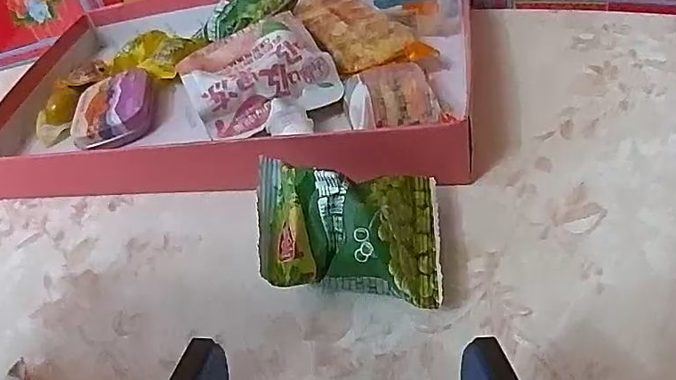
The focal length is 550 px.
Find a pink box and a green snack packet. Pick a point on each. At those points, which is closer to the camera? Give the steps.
Pink box: at (2, 163), depth ≈ 24.7 cm
Green snack packet: at (324, 227), depth ≈ 17.8 cm
Compare the depths: 17.8 < 24.7
Closer: green snack packet
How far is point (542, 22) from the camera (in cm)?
29.8
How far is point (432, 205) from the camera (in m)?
0.192
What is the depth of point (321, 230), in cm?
17.8
